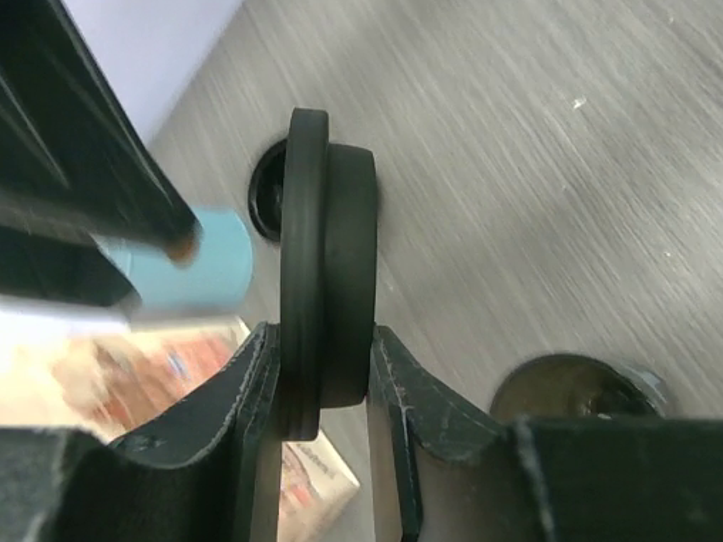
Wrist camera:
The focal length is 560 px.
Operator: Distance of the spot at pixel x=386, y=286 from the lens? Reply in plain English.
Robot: Approximately 18.4 inches.
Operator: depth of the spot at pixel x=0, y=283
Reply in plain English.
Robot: Close to 7.0 inches.
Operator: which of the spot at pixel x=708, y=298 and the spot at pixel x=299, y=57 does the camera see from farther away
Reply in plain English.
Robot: That's the spot at pixel x=299, y=57.
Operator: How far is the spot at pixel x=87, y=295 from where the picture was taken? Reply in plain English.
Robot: Approximately 7.6 inches.
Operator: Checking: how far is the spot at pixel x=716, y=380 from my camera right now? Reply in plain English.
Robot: Depth: 12.4 inches.
